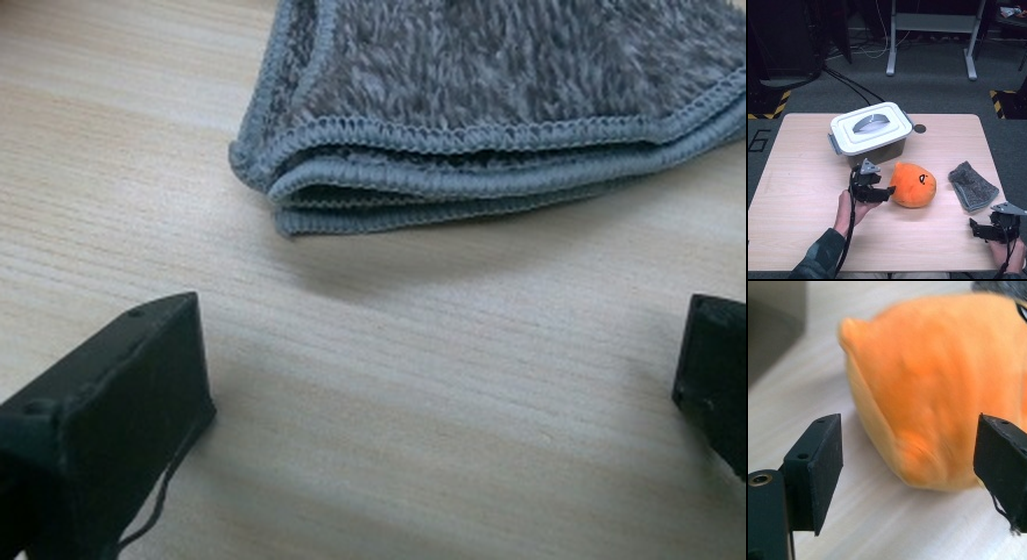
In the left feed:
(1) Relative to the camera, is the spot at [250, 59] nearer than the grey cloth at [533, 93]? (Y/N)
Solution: N
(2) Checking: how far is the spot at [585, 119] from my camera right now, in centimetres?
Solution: ~9.7 cm
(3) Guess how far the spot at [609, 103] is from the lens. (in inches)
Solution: ~3.9 in
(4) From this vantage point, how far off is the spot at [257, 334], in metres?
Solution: ~0.104 m
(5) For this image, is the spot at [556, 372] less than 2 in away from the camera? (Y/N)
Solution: N
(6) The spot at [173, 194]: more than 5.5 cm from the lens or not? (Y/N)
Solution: Y
